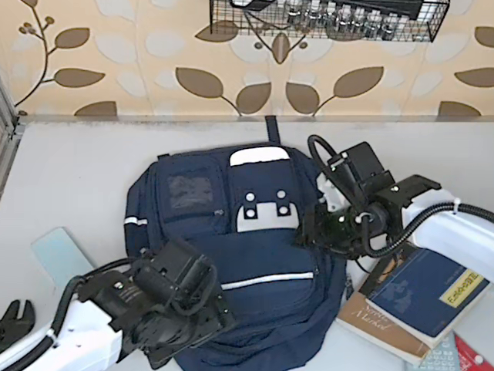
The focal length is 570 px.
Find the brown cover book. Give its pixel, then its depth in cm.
(364, 320), 91.1 cm
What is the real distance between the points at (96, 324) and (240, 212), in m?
0.499
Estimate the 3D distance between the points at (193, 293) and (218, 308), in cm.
10.3
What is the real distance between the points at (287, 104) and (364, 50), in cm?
20.5
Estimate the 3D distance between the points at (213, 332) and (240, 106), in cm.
63.1
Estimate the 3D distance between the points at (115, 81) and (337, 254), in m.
0.617
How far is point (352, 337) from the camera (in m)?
0.904
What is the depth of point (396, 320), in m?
0.890
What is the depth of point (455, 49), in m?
1.124
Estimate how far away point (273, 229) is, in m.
1.019
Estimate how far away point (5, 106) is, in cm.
122.7
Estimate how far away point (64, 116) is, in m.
1.258
